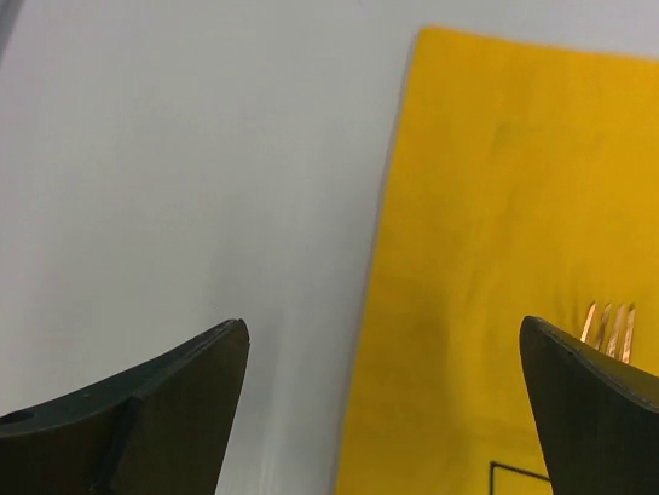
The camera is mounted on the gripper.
In the photo, the fork at (620, 321) is found to the right of the gripper.
The along-axis distance from the fingertips to the fork at (620, 321) works out to 3.1 centimeters.
